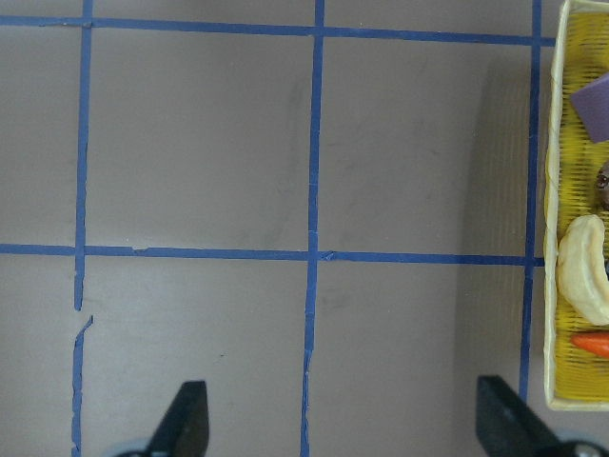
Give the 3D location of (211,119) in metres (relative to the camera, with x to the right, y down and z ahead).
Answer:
(-0.099, -0.116, 0.464)

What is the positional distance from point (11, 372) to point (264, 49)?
1.415ft

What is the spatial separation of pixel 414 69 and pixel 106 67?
0.324m

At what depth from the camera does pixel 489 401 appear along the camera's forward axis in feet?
0.440

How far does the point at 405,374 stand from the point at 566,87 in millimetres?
352

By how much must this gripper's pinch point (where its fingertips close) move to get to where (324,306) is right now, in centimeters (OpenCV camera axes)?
(0.7, 2.3, 31.1)

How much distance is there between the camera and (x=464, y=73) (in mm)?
472

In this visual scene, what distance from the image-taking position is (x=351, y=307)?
0.473 meters

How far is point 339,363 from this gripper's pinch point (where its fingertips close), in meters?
0.325

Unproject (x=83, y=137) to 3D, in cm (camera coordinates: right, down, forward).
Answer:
(-23.2, -9.7, 46.0)

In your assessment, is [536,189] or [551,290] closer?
[551,290]

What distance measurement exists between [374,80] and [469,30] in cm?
11.6

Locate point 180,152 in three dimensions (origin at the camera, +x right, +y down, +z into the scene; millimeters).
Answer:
(-132, -81, 464)

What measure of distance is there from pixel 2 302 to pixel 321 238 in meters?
0.341

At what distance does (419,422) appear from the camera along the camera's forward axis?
1.565ft

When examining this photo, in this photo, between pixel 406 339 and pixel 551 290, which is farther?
pixel 406 339

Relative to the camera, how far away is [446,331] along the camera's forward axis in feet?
1.563

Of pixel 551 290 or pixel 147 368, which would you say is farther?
pixel 147 368

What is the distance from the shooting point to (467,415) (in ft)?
1.570

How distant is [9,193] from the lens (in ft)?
1.505

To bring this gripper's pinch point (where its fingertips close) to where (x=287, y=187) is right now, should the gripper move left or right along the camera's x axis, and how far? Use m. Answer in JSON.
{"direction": "left", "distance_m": 0.031}

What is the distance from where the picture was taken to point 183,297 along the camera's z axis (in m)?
0.466

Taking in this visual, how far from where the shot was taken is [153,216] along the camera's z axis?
46.4cm

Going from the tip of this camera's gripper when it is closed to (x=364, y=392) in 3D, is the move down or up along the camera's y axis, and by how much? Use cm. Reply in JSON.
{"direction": "down", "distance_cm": 11.7}

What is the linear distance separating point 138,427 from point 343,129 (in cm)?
38.3
